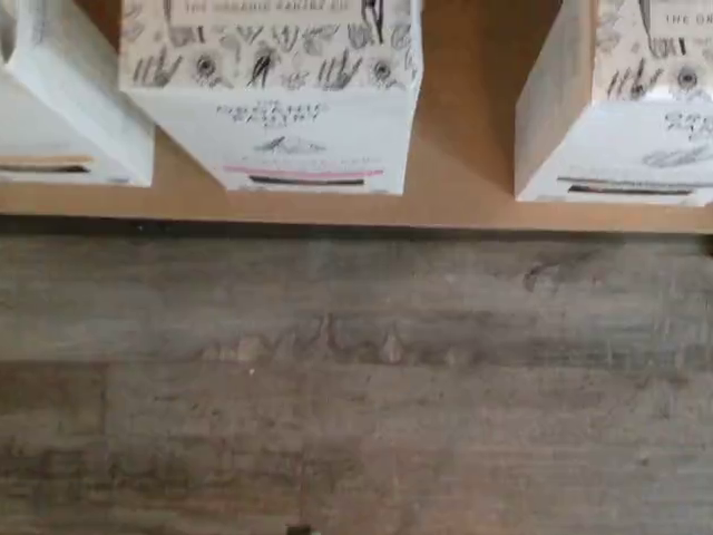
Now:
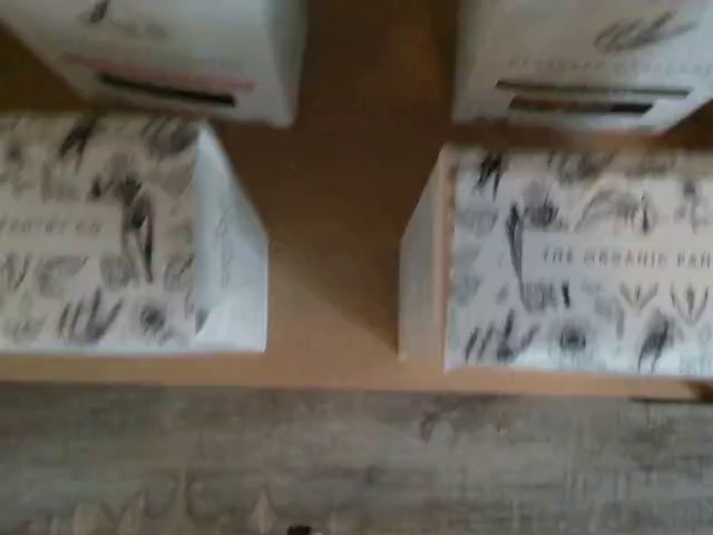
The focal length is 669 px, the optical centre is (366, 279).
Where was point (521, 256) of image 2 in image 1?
[650, 19]
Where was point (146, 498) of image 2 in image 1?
[296, 333]
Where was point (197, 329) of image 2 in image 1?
[412, 79]
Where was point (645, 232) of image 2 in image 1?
out of view
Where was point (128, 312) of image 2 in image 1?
[366, 65]
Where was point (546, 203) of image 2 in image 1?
out of view
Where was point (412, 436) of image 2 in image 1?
[518, 286]
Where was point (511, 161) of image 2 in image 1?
out of view
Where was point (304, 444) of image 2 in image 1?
[425, 292]
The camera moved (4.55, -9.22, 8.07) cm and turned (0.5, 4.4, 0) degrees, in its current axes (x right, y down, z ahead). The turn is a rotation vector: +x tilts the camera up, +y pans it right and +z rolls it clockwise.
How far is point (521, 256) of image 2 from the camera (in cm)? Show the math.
Same point in image 1: (650, 19)
Lens distortion: small
With the camera's turn undone = (650, 19) rotated by (-0.5, -4.4, 0) degrees = (590, 33)
Parallax in y = 33 − 256 = -223 px
Pixels from centre = 33 − 279 = -246 px
Depth = (focal length × move down − pixels from centre × move ahead) ÷ parallax = (669 × (-9.22) − (-246) × 8.07) ÷ (-223) = (-6168.18 − (-1985.22)) ÷ (-223) = -4182.96 ÷ (-223) = 18.8 cm
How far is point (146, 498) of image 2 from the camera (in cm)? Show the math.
Same point in image 1: (296, 333)
Lens distortion: small
With the camera's turn undone = (296, 333) rotated by (-0.5, -4.4, 0) degrees = (243, 340)
Parallax in y = 340 − 498 = -158 px
Pixels from centre = 340 − 279 = 61 px
Depth = (focal length × move down − pixels from centre × move ahead) ÷ parallax = (669 × (-9.22) − 61 × 8.07) ÷ (-158) = (-6168.18 − 492.27) ÷ (-158) = -6660.45 ÷ (-158) = 42.2 cm
